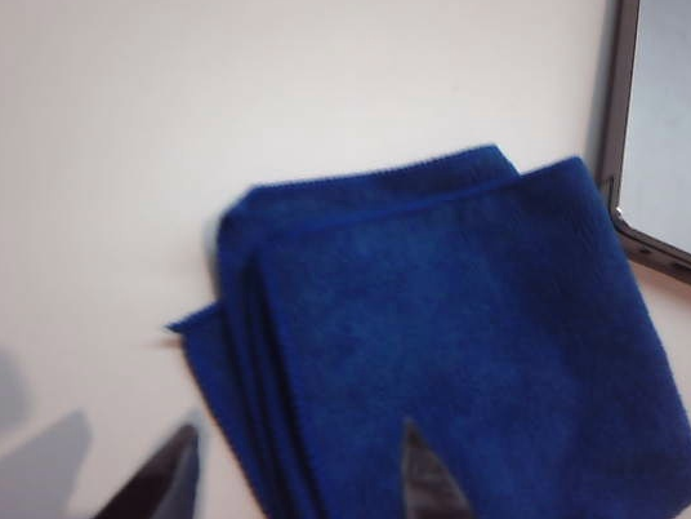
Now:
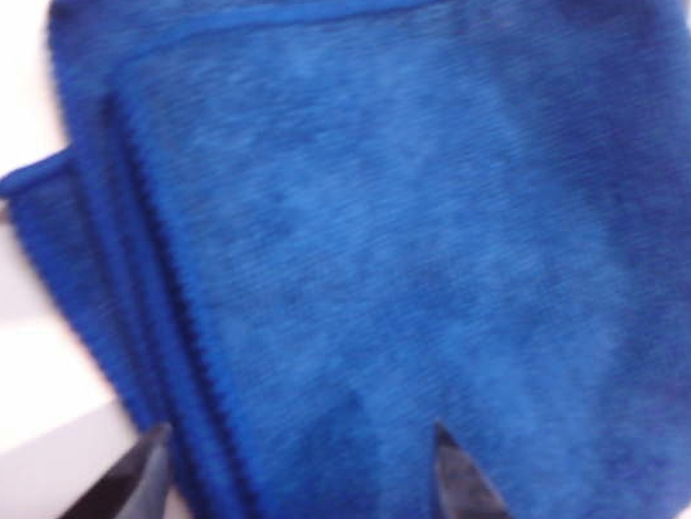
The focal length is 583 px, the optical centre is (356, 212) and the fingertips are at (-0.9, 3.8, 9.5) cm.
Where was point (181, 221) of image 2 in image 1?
[291, 345]
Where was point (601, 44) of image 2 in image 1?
[552, 229]
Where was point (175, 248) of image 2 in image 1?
[287, 362]
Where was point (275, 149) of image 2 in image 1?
[346, 299]
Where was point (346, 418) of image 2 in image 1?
[387, 477]
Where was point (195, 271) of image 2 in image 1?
[297, 376]
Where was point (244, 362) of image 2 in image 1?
[324, 436]
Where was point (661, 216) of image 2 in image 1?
[599, 343]
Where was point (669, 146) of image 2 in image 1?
[600, 296]
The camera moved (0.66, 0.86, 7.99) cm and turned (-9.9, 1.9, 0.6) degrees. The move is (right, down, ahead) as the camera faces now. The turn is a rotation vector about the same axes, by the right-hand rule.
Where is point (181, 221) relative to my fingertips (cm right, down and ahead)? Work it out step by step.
Match in image 1: (291, 345)
Lens distortion: small
Without the rotation = (291, 345) rotated by (9.9, -1.9, -0.6) degrees = (274, 243)
Shift in x = 274 - 181 = 93 px
Pixels from centre = 274 - 356 = -82 px
Depth = (focal length * move right - pixels from centre * move ahead) / shift = (583 * 0.66 - (-82) * 7.99) / 93 = (384.78 - (-655.18)) / 93 = 1039.96 / 93 = 11.2 cm
Right of the camera = (x - centre x) * depth / focal length = (181 - 356) * 11.2 / 583 = -3.4 cm
Down from the camera = (y - centre y) * depth / focal length = (221 - 212) * 11.2 / 583 = 0.2 cm
Offset = (right, down, depth) - fingertips = (-3.4, 0.2, 11.2) - (-0.9, 3.8, 9.5) = (-2.5, -3.6, 1.7) cm
Would the fingertips close on that exact spot? no
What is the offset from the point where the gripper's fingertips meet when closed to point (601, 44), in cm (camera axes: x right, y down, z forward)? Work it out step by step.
Match in image 1: (552, 229)
Lens distortion: small
Without the rotation = (552, 229) rotated by (9.9, -1.9, -0.6) degrees = (532, 126)
Shift in y = 126 - 44 = 82 px
Pixels from centre = 126 - 212 = -86 px
Depth = (focal length * move down - pixels from centre * move ahead) / shift = (583 * 0.86 - (-86) * 7.99) / 82 = (501.38 - (-687.14)) / 82 = 1188.52 / 82 = 14.5 cm
Right of the camera = (x - centre x) * depth / focal length = (601 - 356) * 14.5 / 583 = 6.1 cm
Down from the camera = (y - centre y) * depth / focal length = (44 - 212) * 14.5 / 583 = -4.2 cm
Offset = (right, down, depth) - fingertips = (6.1, -4.2, 14.5) - (-0.9, 3.8, 9.5) = (7.0, -8.0, 5.0) cm
Would the fingertips close on that exact spot? no
